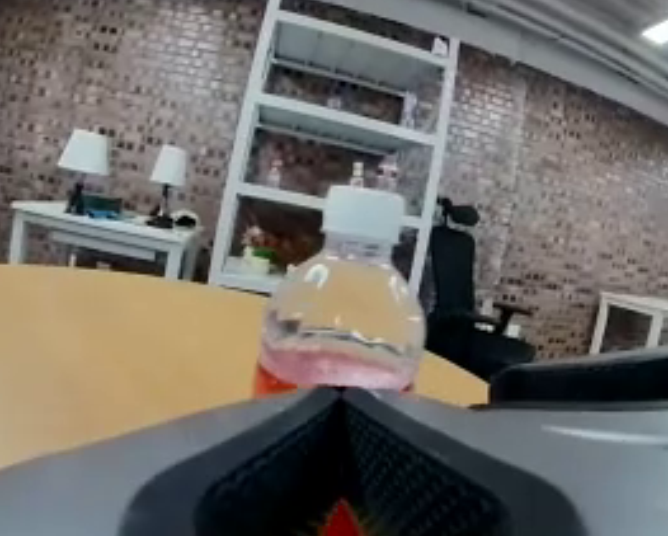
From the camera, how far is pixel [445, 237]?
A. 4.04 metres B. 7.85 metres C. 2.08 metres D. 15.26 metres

C

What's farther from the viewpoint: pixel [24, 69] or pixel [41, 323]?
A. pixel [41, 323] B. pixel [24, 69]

B

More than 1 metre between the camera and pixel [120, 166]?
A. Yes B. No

A

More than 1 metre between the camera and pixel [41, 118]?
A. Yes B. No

A

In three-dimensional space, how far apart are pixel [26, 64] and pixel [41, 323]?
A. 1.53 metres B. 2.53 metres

B

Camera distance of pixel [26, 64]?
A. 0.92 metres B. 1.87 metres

B

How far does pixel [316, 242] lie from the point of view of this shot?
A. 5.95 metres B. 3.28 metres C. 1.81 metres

C

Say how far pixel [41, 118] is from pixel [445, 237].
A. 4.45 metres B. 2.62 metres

B

